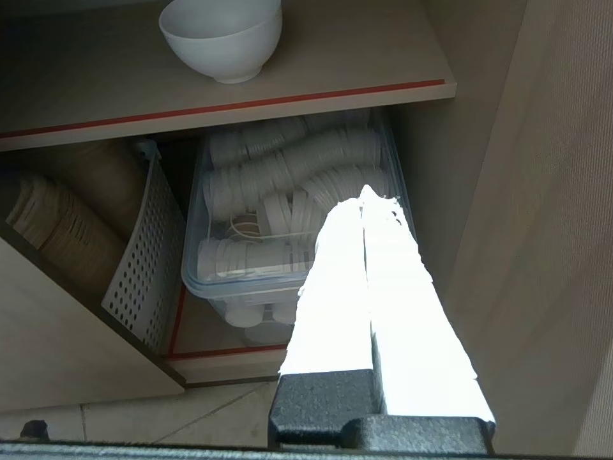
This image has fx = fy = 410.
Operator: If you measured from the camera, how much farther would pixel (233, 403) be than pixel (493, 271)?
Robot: 0.373 metres
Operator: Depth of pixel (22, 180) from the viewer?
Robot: 0.490 metres
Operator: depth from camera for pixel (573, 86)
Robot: 0.200 metres
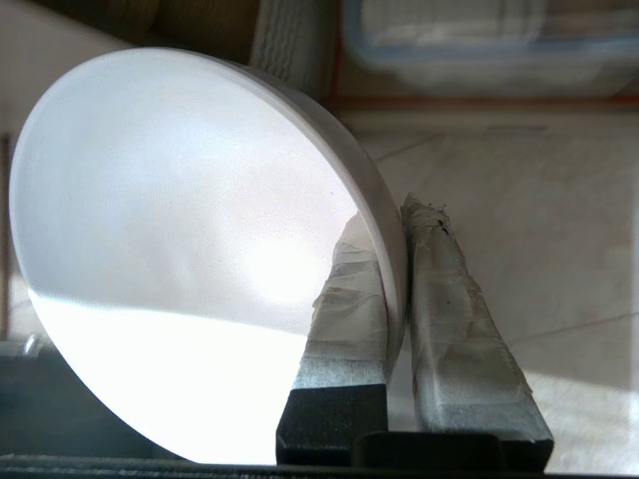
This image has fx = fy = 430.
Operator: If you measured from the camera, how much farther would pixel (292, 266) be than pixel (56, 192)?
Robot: 0.022 metres
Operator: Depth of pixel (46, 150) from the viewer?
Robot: 0.115 metres
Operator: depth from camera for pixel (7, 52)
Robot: 0.309 metres
